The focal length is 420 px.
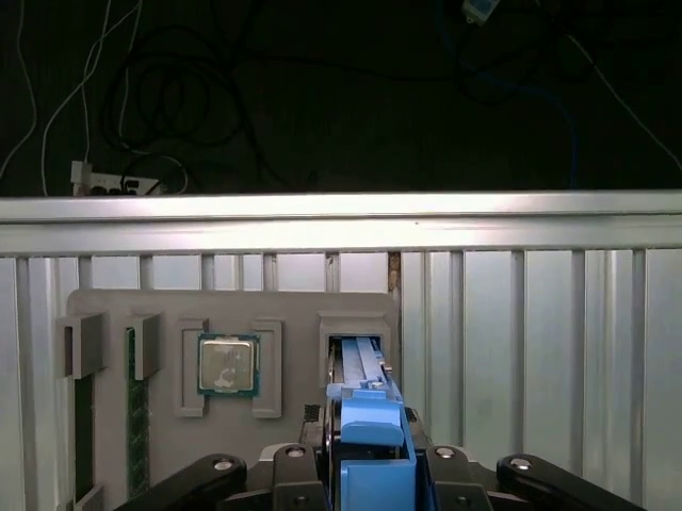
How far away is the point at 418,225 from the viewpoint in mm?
272

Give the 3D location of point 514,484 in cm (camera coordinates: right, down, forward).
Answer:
(4.2, 5.5, 10.1)

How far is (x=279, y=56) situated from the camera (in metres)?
1.082

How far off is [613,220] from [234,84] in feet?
3.363

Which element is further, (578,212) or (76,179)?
(76,179)

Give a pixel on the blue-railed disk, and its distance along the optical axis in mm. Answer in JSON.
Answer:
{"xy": [362, 366], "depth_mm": 181}

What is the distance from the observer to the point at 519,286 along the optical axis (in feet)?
0.896

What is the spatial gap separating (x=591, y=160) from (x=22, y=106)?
1506 millimetres

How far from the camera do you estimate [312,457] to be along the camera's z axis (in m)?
0.105

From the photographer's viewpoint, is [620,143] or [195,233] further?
[620,143]

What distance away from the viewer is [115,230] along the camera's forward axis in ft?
0.884

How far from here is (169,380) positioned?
263 millimetres

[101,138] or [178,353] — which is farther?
[101,138]

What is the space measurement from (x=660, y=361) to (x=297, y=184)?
91.8 centimetres

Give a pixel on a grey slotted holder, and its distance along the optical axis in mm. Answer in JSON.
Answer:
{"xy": [288, 309], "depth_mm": 263}

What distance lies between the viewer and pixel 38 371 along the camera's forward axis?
0.271m

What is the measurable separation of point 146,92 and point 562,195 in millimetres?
1118

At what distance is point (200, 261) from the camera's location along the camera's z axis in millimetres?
271

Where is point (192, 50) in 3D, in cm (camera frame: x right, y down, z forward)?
(-38.5, -54.6, 108.3)
